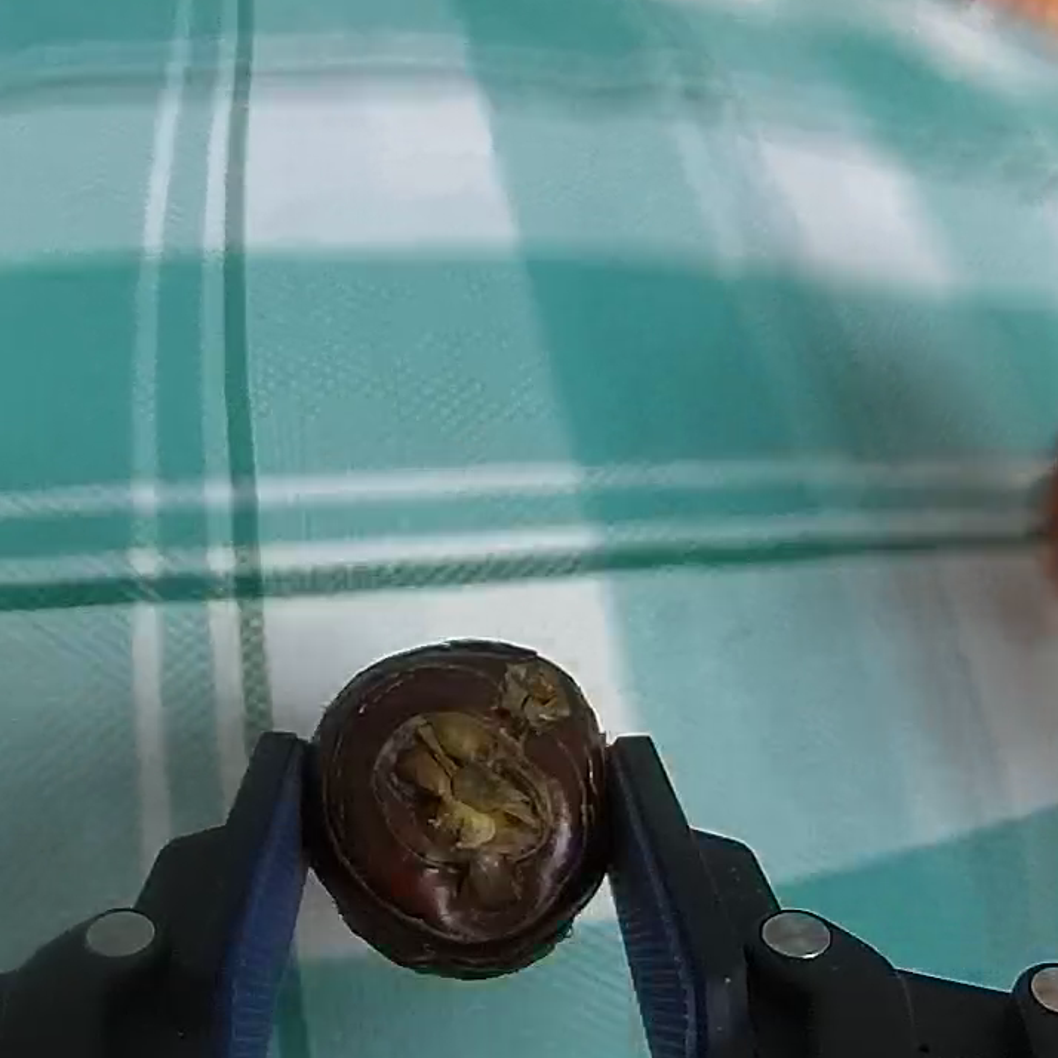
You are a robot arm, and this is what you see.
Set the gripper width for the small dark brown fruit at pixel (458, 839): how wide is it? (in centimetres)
Approx. 3.5 centimetres.
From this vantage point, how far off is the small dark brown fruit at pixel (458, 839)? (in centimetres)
Approx. 9.8 centimetres.
